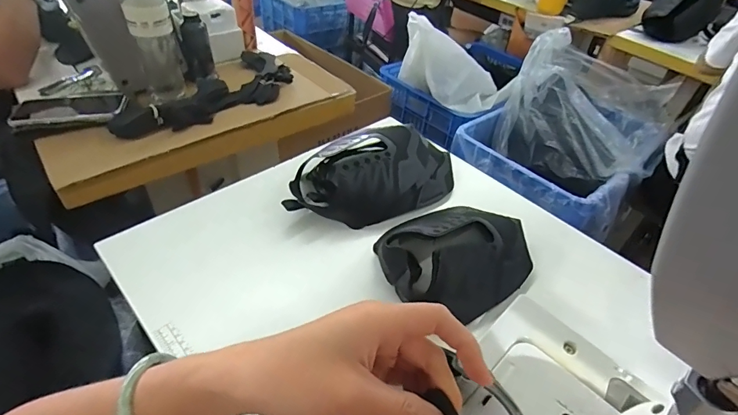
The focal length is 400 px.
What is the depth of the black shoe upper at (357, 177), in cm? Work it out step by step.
Edges: (283, 208), (448, 152)
Physical span ≈ 25.8 cm
Span in the image = √((448 - 283)² + (208 - 152)²) = 174 px
Depth = focal length × physical span / span in the image = 400 × 25.8 / 174 = 59.3 cm
